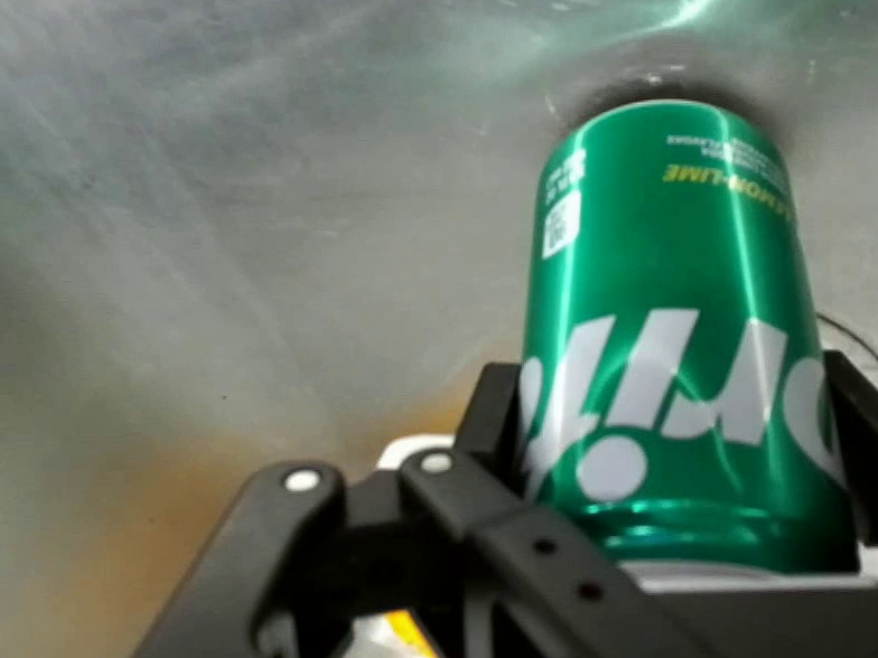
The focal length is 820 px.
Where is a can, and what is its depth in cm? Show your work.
Pixel: (669, 251)
Opposite edges: (522, 362), (818, 328)
Size in the image = √((818 - 522)² + (362 - 328)²) = 298 px
Real size ≈ 4.9 cm
Distance from the camera = focal length · real size / size in the image = 820 · 4.9 / 298 = 13.5 cm
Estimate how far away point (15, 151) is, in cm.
20.8
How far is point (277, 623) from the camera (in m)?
0.09
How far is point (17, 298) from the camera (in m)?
0.22
